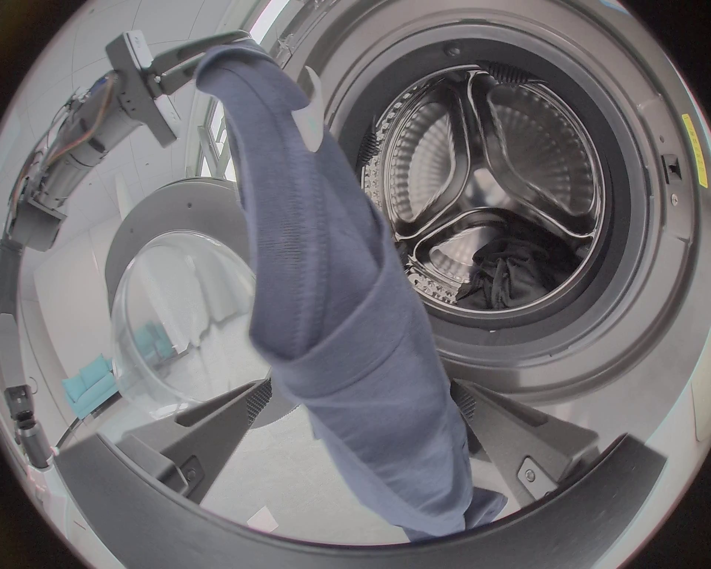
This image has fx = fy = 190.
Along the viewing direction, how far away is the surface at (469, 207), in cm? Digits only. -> 35.0
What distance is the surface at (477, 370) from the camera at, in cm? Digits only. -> 18.4
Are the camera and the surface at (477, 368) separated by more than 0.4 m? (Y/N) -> N
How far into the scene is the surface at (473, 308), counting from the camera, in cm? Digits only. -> 29.1
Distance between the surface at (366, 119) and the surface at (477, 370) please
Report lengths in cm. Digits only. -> 30.7
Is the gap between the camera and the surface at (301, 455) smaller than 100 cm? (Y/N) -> Y
